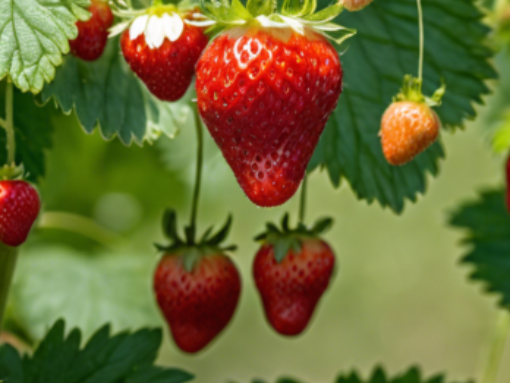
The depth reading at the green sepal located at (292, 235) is 35 cm.
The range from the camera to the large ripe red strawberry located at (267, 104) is 31 cm.
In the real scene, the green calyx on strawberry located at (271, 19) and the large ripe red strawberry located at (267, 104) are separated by 2 cm, point to point.
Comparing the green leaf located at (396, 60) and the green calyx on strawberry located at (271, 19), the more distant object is the green leaf.
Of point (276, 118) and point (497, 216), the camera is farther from point (497, 216).
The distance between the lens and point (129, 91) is 35 cm.
